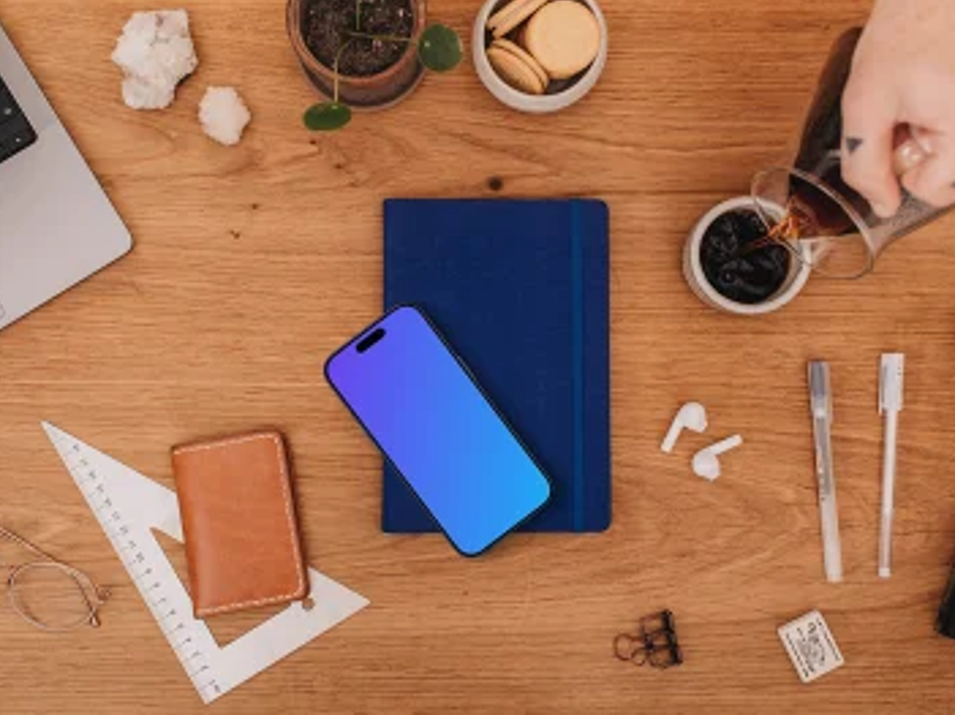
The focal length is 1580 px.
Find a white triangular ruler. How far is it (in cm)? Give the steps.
Position in the image: (167, 588)
Edges: (42, 422), (284, 656)
Span in pixels = sqrt((284 - 42)^2 + (656 - 422)^2) = 337 px
True span: about 20.6 cm
Distance = focal length * true span / span in pixels = 1580 * 20.6 / 337 = 96.6 cm
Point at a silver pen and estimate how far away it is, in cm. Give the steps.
Position in the image: (891, 449)
Edges: (885, 577), (893, 354)
Span in pixels = sqrt((893 - 885)^2 + (577 - 354)^2) = 223 px
True span: about 13.7 cm
Distance = focal length * true span / span in pixels = 1580 * 13.7 / 223 = 97.1 cm
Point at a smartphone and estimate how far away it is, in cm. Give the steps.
Position in the image: (439, 430)
Edges: (363, 333), (512, 528)
Span in pixels = sqrt((512 - 363)^2 + (528 - 333)^2) = 245 px
True span: about 14.8 cm
Distance = focal length * true span / span in pixels = 1580 * 14.8 / 245 = 95.4 cm
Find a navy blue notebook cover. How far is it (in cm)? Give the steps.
Position in the image: (515, 335)
Edges: (474, 202), (575, 528)
Span in pixels = sqrt((575 - 474)^2 + (528 - 202)^2) = 341 px
True span: about 21.0 cm
Distance = focal length * true span / span in pixels = 1580 * 21.0 / 341 = 97.3 cm
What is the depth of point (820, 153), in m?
0.886
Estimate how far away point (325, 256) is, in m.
0.975
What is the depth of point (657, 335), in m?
0.973
